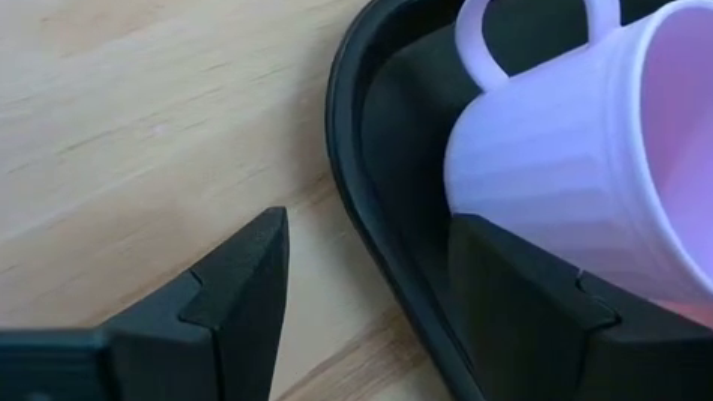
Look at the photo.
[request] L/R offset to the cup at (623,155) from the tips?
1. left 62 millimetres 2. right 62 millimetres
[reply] 2.
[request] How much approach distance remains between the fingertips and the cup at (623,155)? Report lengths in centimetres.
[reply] 1.2 centimetres
